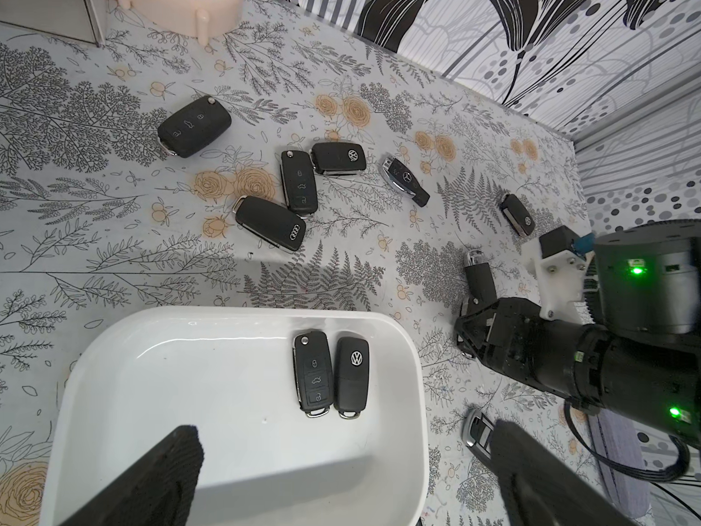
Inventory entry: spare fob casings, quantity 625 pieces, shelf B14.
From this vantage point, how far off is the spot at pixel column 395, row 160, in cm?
around 38.5 cm
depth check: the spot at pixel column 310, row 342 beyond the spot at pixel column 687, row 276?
yes
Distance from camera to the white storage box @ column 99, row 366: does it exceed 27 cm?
no
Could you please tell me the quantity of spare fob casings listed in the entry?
625 pieces
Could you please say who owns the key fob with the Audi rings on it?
Sorry, the photo can't show that.
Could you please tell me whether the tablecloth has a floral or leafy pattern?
Yes, it does.
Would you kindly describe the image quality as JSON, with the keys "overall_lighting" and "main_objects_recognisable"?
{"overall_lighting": "adequate", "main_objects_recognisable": true}
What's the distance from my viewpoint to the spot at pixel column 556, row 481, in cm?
around 6.4 cm
